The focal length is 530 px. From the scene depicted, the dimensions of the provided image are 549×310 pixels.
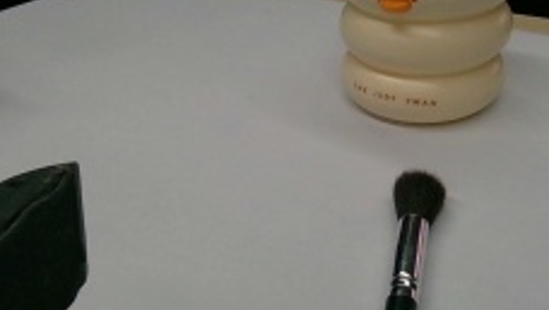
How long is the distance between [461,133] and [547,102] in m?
0.068

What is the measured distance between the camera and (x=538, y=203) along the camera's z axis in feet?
0.803

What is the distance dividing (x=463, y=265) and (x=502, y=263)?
0.052 feet

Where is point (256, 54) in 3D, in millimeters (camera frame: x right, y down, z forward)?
(-15, -84, 431)

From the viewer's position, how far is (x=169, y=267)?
0.778 ft

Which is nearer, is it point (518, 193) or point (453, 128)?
point (518, 193)

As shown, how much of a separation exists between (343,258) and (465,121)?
0.135 m

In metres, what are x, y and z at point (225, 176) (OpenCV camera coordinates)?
(-0.027, 0.012, 0.291)

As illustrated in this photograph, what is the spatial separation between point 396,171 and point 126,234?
0.142 metres

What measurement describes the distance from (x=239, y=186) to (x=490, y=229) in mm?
126

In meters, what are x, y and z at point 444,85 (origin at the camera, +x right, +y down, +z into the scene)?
(0.097, -0.040, 0.296)

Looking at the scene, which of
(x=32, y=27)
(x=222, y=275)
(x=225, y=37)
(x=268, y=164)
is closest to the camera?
(x=222, y=275)

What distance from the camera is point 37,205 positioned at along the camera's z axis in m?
0.066

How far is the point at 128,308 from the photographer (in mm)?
221

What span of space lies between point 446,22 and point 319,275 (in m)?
0.153

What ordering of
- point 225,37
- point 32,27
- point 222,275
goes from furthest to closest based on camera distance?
point 32,27 → point 225,37 → point 222,275

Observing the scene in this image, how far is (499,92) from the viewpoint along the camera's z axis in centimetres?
33.6

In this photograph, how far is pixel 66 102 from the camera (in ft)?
1.292

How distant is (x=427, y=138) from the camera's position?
301 mm

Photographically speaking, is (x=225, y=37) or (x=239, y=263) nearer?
(x=239, y=263)

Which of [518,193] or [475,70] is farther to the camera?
[475,70]

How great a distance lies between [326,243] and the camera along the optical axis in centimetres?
23.9

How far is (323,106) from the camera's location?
344 mm
